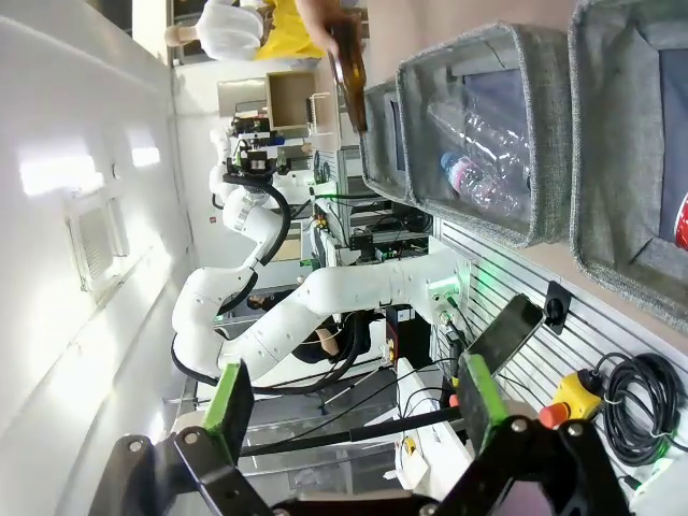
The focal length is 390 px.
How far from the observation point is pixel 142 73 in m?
3.63

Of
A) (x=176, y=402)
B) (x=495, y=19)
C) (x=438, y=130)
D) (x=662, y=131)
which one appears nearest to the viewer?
(x=662, y=131)

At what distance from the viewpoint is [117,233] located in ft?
9.47

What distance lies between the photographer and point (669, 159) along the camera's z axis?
230 millimetres

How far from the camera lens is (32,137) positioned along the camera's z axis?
172.6 centimetres

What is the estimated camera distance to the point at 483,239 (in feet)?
2.67

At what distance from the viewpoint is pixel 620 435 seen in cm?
42.4

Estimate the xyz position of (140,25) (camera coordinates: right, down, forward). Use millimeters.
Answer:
(-2649, -3103, 3868)

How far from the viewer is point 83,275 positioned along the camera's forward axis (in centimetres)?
229.8

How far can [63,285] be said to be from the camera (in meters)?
2.03

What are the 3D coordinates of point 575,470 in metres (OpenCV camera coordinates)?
(0.058, 0.051, 0.076)

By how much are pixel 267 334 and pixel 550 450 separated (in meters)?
0.80

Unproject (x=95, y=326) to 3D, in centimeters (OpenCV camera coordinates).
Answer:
(-177.8, 43.4, 236.0)

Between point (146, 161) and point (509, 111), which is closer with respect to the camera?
point (509, 111)

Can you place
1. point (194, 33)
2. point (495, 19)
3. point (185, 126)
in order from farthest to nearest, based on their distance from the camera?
1. point (185, 126)
2. point (194, 33)
3. point (495, 19)

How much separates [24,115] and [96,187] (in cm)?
103.1

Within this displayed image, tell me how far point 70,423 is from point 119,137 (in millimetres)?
2568

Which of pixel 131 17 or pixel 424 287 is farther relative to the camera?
pixel 131 17

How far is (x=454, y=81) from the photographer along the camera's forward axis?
530 mm

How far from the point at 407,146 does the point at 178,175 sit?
5.08 meters

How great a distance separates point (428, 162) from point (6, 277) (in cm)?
209.5

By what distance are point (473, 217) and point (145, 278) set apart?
3698 millimetres

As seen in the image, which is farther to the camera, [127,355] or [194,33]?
[127,355]
